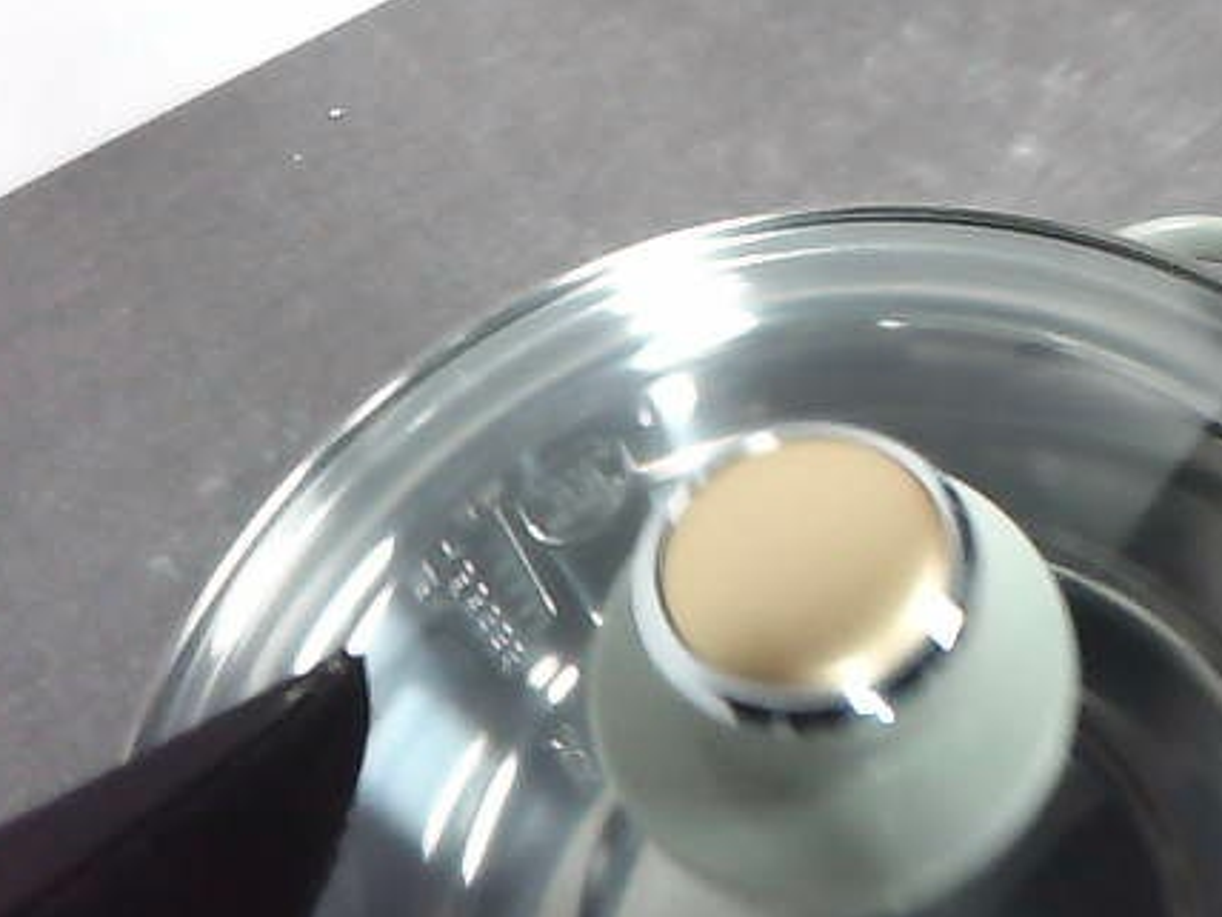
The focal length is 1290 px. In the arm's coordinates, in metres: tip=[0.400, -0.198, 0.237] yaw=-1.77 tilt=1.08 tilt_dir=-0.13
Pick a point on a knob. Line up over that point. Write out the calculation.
Knob: at (826, 669)
Where the gripper would land: (861, 882)
Error right in the picture ~ -0.002 m
Error up in the picture ~ 0.018 m
Picture right, in the arm's axes = (cos(yaw), sin(yaw)) = (cos(-1.77), sin(-1.77)) = (-0.198, -0.980)
Picture up, in the arm's axes = (-sin(yaw), cos(yaw)) = (0.980, -0.198)
Move = error right * picture right + error up * picture up = -0.002 * (-0.198, -0.980) + 0.018 * (0.980, -0.198) = (0.018, -0.002) m
Target = tip + move = (0.400, -0.198) + (0.018, -0.002) = (0.418, -0.200) m
Distance to move = sqrt(0.018**2 + (-0.002)**2) = 0.018 m
Lined up already (within 0.02 m)? 0.018 < 0.02, so yes
